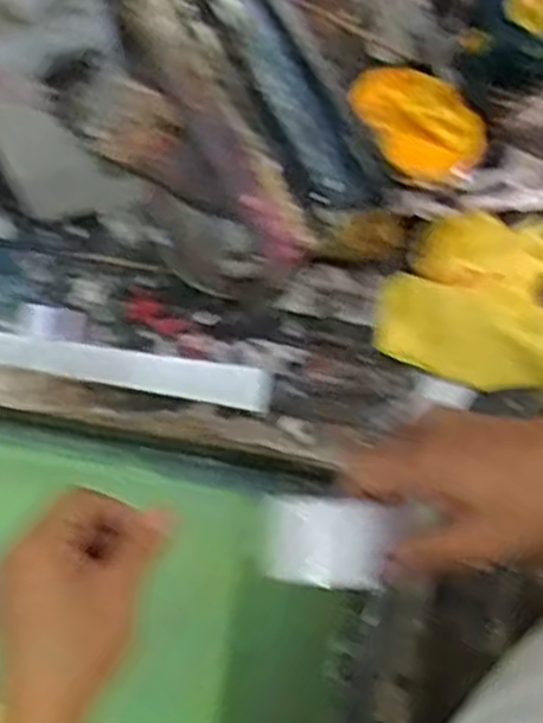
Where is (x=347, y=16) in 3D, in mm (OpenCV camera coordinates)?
(61, -278, 790)

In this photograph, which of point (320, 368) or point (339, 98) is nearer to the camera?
point (339, 98)

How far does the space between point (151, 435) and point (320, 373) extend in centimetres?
14.4

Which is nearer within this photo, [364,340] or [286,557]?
[286,557]

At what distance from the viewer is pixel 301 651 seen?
654mm

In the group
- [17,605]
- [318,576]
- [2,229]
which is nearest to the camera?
[17,605]

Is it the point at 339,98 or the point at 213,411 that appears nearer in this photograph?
the point at 339,98

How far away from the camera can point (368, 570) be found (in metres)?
0.49

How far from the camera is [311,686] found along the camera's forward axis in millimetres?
647

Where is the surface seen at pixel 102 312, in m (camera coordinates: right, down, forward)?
(-0.133, -0.037, 0.726)

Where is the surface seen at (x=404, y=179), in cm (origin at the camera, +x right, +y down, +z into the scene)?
(9.9, -13.4, 71.7)

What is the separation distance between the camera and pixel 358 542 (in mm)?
492

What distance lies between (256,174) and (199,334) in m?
0.20

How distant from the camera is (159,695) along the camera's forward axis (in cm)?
64.0

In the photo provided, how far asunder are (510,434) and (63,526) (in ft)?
0.77

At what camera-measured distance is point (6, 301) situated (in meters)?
0.73

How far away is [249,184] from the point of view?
549 mm

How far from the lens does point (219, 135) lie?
55.6cm

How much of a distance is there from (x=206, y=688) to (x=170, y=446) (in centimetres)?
18.0

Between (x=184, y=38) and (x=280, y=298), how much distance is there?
0.753 feet

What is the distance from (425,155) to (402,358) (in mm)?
153

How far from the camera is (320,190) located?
1.773 ft

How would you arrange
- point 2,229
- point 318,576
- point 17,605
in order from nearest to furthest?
point 17,605 < point 318,576 < point 2,229
